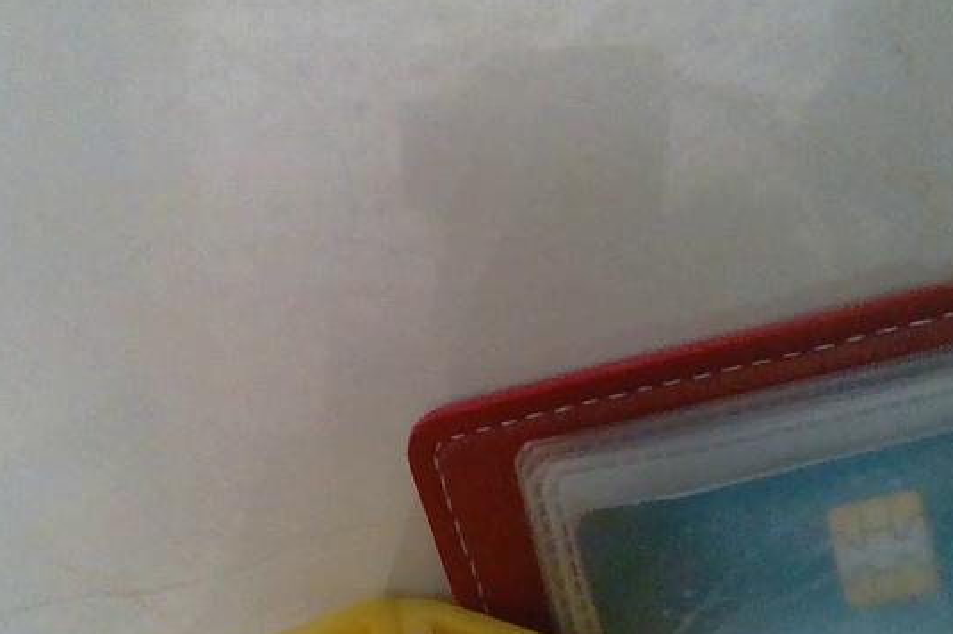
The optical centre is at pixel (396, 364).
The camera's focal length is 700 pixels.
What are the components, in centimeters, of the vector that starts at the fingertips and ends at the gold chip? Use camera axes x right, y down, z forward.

[4.8, -1.6, -2.3]

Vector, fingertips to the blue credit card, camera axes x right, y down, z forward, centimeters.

[3.7, -1.0, -1.8]

